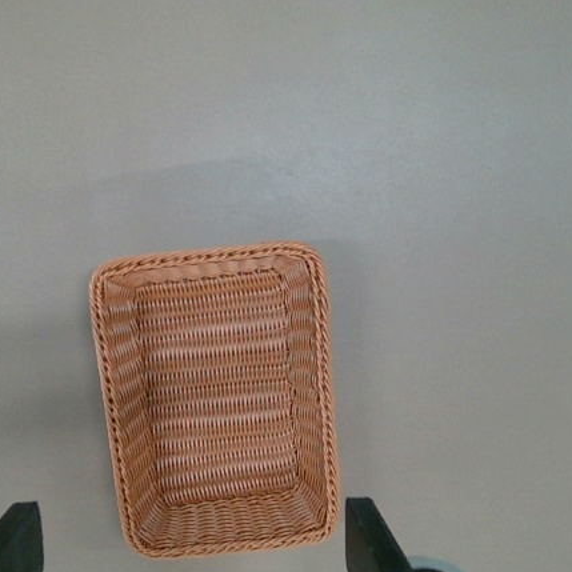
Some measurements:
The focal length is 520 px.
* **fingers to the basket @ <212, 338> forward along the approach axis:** 434 mm.
